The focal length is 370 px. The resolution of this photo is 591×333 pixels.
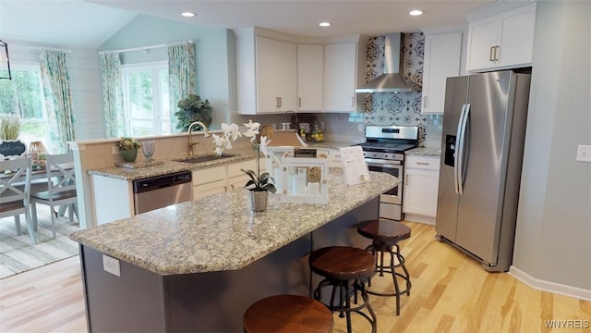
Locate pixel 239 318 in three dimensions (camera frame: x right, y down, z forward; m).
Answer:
(-0.28, 0.77, 1.87)

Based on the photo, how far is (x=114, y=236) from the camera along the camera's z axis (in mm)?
1726

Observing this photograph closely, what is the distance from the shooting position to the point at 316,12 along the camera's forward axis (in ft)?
12.3

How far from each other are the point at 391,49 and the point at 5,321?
15.9ft

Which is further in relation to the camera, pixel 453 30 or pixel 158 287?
pixel 453 30

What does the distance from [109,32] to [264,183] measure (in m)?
5.57

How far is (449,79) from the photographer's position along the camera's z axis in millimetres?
3775

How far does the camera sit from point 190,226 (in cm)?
188

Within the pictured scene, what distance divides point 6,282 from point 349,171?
3071 mm

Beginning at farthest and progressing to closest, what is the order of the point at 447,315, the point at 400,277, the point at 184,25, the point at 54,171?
the point at 184,25, the point at 54,171, the point at 400,277, the point at 447,315

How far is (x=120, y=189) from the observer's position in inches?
127

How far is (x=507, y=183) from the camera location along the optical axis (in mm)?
3244

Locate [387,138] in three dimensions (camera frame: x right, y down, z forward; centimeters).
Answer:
(129, -40, 521)

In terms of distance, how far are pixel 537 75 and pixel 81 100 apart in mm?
6702

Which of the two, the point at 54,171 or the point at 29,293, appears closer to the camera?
the point at 29,293

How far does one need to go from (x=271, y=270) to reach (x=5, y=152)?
440cm

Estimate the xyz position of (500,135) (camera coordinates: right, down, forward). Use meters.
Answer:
(1.76, -0.27, 3.19)

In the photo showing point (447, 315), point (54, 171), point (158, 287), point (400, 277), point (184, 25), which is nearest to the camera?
point (158, 287)

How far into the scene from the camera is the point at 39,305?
282 centimetres

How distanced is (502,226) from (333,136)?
2.95 meters

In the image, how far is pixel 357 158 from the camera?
284 centimetres

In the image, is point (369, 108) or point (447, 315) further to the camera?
point (369, 108)

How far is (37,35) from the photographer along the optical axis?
5773 mm
